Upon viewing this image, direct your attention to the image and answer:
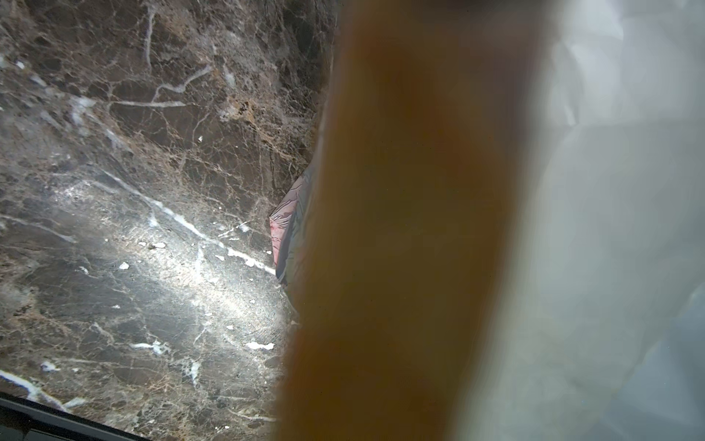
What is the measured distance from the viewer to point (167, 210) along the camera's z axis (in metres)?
0.211

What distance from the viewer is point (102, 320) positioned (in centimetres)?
21.5

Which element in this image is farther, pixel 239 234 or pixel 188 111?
pixel 239 234

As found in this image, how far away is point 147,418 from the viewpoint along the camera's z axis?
0.253 meters

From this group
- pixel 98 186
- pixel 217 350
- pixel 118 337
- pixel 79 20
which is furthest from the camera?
pixel 217 350

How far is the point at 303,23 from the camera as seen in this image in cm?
21.2

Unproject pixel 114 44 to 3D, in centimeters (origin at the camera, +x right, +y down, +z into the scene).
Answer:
(-16.1, -11.0, 17.2)

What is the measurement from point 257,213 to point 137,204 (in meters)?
0.093

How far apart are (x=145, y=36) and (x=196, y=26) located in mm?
35

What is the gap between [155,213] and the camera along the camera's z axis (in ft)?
0.683

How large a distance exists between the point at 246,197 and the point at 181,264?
0.266ft

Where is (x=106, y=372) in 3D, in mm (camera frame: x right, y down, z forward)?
(-220, 137, 227)

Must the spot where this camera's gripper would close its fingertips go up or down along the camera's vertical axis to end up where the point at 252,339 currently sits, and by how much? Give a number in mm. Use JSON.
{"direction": "down", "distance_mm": 80}

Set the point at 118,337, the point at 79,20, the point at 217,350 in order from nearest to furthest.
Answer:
1. the point at 79,20
2. the point at 118,337
3. the point at 217,350

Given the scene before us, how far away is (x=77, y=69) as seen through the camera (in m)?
0.167

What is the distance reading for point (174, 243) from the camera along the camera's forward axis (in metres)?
0.220

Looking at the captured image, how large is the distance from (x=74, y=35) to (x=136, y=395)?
0.291m

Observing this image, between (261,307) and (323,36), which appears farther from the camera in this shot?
(261,307)

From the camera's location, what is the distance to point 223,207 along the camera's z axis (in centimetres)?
22.7

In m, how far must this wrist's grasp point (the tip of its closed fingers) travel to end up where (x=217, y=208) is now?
0.184

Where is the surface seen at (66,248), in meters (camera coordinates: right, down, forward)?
(-0.218, 0.025, 0.192)

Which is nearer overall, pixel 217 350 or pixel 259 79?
pixel 259 79

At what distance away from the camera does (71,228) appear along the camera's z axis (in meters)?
0.190

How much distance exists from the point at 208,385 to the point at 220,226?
0.563 feet

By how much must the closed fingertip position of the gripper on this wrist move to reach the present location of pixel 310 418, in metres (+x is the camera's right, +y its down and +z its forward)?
(-0.039, 0.162, 0.178)

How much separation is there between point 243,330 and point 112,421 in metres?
0.140
